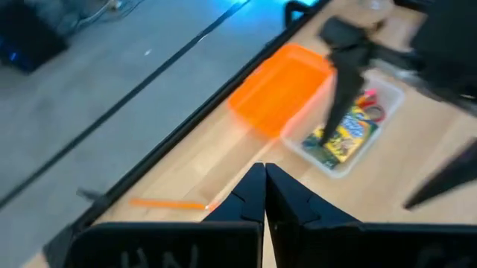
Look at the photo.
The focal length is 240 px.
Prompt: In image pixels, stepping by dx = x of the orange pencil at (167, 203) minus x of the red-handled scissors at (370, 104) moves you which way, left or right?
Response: left

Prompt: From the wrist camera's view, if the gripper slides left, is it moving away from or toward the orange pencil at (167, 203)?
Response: toward

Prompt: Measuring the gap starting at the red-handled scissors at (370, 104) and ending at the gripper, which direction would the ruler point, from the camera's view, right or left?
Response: left

